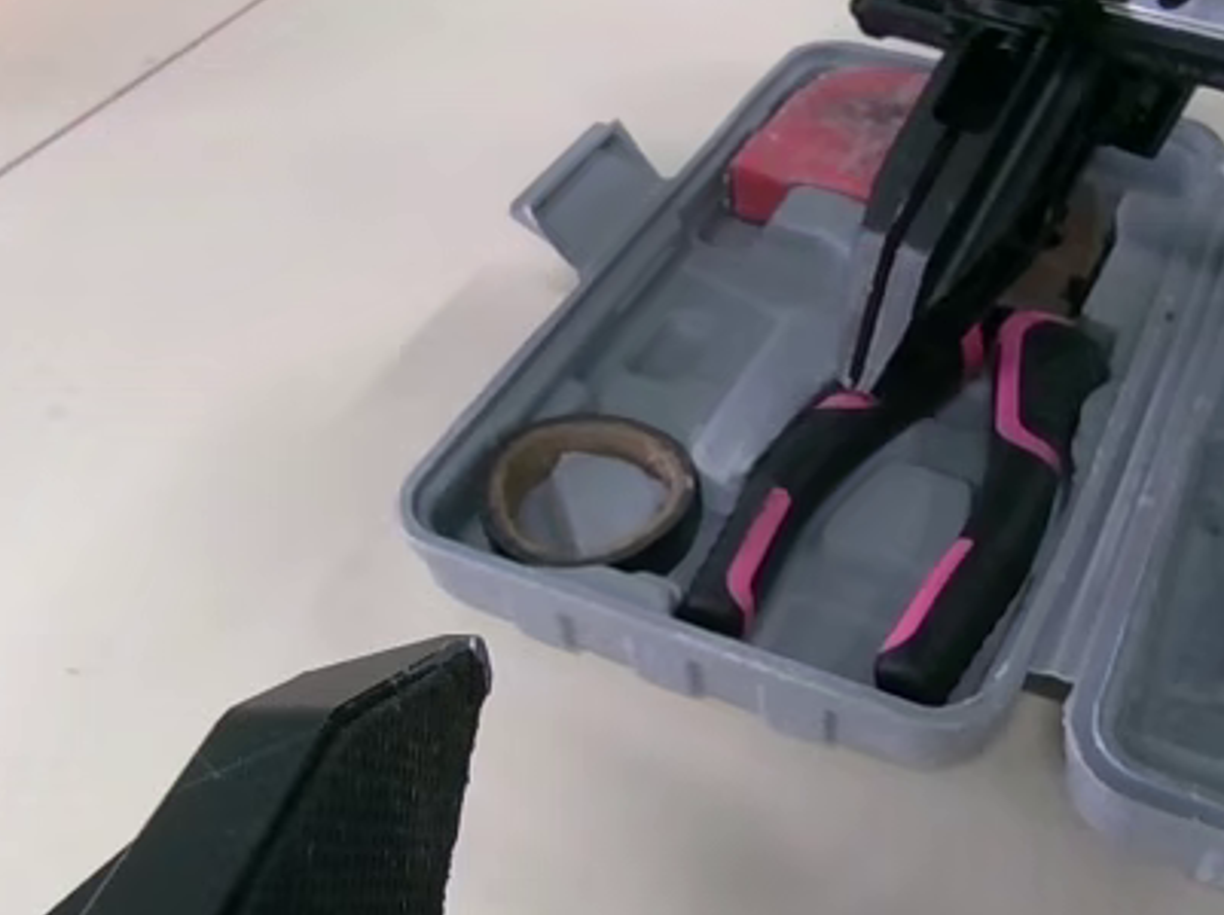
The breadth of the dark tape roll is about 4 cm.
